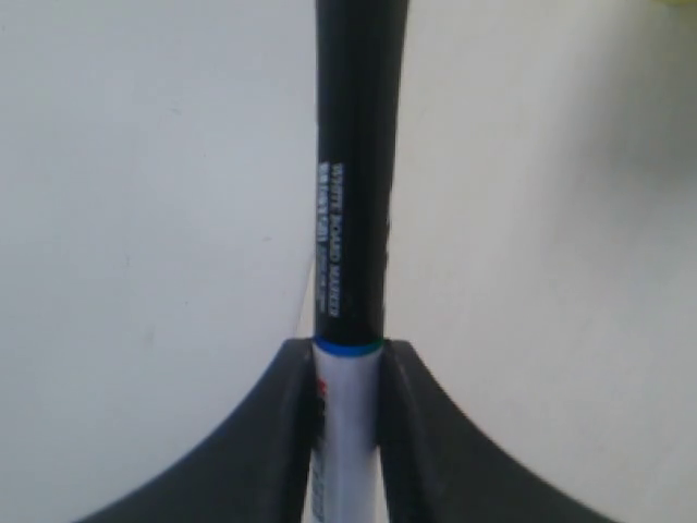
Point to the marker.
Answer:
(351, 196)

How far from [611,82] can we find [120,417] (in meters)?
0.39

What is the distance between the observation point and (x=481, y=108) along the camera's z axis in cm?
28.5

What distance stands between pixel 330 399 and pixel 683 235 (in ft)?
0.55

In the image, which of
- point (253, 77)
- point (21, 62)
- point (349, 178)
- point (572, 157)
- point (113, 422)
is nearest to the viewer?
point (349, 178)

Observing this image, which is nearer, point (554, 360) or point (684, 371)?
point (684, 371)

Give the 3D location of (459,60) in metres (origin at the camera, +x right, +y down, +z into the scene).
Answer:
(0.062, -0.098, 0.299)

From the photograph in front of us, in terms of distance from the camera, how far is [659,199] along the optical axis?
0.692 ft

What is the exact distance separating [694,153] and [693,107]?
0.02 meters

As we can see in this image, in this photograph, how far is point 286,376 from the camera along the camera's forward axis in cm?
9.6

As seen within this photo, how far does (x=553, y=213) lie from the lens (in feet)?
0.82

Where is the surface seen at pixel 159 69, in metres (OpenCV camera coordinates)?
(-0.117, -0.105, 0.337)

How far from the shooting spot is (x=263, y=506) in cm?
6.0

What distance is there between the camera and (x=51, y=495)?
1.316 feet

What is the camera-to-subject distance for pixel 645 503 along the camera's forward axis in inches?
8.58

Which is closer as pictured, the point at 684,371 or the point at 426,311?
the point at 684,371

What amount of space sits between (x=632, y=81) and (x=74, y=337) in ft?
1.19

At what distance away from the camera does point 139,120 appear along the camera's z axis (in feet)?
1.12
